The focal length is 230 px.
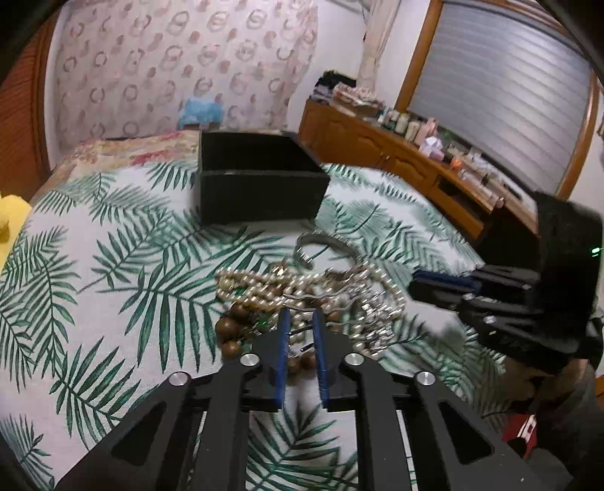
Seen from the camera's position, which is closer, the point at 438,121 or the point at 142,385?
the point at 142,385

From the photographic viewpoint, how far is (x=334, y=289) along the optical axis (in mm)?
192

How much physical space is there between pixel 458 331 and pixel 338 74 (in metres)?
2.227

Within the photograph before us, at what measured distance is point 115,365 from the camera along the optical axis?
101 millimetres

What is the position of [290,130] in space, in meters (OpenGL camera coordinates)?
(-0.119, 1.266, -2.070)

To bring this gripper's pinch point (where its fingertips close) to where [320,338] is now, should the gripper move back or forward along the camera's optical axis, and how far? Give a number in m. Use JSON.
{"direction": "back", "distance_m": 0.035}

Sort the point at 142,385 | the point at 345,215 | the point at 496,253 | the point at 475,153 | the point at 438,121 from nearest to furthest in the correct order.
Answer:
the point at 142,385 → the point at 345,215 → the point at 496,253 → the point at 475,153 → the point at 438,121

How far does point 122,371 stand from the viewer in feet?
0.330

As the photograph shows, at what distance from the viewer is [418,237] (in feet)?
1.004

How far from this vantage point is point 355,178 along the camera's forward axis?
1.270 ft

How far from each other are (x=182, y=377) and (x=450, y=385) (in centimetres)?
20.8

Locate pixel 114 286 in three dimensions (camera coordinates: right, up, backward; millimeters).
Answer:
(-146, -23, -137)

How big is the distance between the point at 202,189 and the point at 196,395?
0.538ft

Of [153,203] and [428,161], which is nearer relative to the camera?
[153,203]

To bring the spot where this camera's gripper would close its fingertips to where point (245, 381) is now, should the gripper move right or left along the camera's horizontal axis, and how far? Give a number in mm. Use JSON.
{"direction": "left", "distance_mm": 19}

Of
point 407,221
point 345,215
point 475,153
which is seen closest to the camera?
point 345,215

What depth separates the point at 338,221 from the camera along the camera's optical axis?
272 millimetres

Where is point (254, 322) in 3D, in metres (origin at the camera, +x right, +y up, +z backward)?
(-0.031, -0.043, -0.147)

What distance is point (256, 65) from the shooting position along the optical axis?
144.1 centimetres

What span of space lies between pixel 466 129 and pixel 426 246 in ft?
5.280

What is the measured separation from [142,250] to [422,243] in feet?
1.103

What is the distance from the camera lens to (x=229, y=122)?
1.731m

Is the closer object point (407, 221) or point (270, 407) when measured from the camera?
point (270, 407)

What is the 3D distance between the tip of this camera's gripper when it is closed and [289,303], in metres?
0.028

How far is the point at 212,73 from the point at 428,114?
1779 millimetres

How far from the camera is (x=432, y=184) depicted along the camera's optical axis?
1.108 metres

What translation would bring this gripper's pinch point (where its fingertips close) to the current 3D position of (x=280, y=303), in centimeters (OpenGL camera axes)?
(-1.4, 0.3, -2.4)
